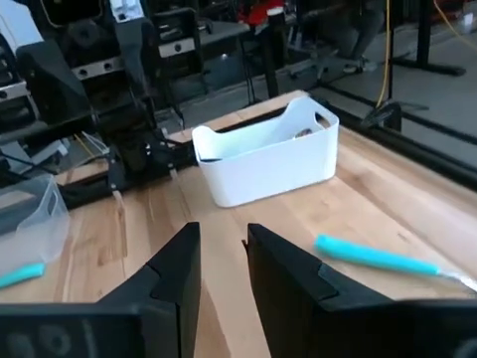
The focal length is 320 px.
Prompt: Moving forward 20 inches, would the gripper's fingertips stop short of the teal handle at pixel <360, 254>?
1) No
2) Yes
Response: 1)

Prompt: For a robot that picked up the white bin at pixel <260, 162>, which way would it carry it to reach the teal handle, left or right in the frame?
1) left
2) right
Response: 2)

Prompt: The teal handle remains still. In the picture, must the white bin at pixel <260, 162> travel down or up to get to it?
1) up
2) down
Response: 2)

